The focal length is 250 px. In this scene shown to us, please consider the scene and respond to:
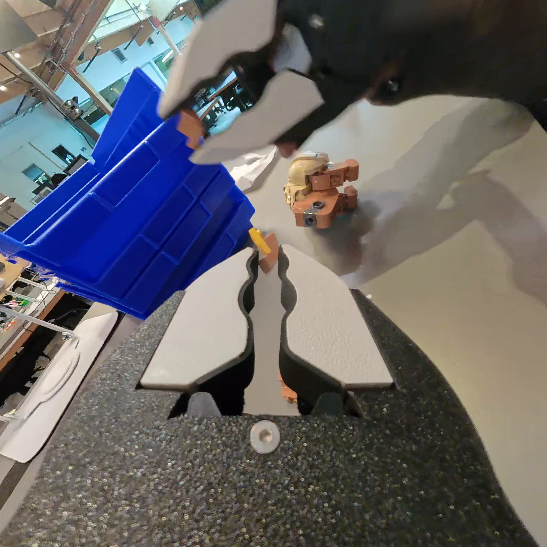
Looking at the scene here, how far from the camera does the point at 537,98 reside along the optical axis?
0.715 ft

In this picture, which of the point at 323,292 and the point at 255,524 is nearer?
the point at 255,524

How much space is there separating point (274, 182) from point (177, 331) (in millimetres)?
415

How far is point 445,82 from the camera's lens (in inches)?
8.22

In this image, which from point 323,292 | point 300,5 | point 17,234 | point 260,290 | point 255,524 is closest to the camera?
point 255,524

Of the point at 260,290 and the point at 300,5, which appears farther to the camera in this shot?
the point at 260,290

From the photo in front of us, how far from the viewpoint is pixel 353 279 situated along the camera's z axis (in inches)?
9.20

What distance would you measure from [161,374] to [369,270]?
206 millimetres

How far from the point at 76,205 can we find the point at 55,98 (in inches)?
25.46

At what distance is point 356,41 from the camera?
0.14 metres

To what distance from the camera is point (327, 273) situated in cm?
10.5

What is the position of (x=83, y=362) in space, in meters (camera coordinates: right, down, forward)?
(-0.314, 0.147, 0.408)

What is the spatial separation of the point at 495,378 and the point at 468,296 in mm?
54

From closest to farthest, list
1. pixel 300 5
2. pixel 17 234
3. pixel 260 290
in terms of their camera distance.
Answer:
pixel 300 5 < pixel 260 290 < pixel 17 234

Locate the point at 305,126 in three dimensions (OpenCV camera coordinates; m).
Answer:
(0.021, -0.094, 0.157)

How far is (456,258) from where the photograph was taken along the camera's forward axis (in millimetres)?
196

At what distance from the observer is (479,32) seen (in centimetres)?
18.1

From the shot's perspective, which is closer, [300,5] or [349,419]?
[349,419]

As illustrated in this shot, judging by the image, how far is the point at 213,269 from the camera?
107 millimetres

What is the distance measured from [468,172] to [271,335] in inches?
9.60

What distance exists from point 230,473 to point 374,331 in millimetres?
54

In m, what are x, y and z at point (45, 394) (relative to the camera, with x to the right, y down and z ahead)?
(-0.371, 0.196, 0.401)

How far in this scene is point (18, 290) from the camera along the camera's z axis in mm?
1623
